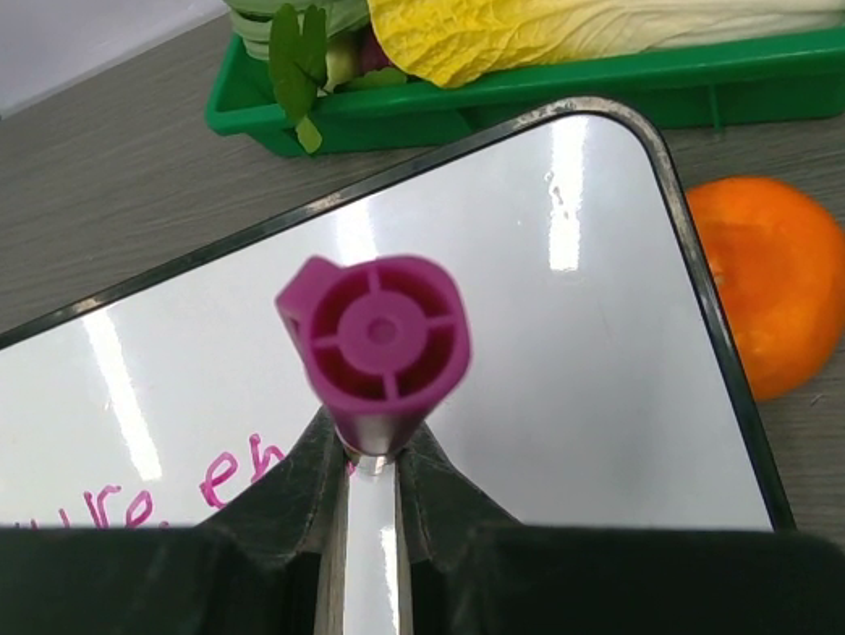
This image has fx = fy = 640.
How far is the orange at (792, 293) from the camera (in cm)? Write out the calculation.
Actual span: about 7.4 cm
Opposite edges: (753, 177), (818, 371)
Apparent span = sqrt((818 - 753)^2 + (371 - 177)^2) = 205 px
Distance = focal length * actual span / apparent span = 640 * 7.4 / 205 = 23.1 cm
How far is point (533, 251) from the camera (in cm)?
18.5
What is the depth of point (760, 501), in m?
0.173
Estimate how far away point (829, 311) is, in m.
0.216
